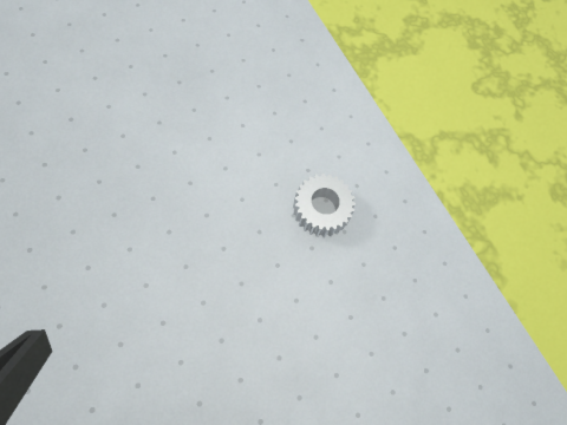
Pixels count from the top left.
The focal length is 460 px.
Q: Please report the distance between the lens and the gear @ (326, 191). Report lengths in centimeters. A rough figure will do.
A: I'd estimate 19 cm.
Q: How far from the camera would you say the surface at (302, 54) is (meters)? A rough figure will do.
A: The surface at (302, 54) sits about 0.22 m away.
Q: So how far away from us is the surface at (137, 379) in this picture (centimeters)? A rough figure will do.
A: About 16 cm.
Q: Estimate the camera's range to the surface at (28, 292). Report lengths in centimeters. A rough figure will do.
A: 17 cm.
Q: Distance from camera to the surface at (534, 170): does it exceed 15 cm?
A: yes
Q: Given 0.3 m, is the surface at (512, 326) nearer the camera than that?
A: yes
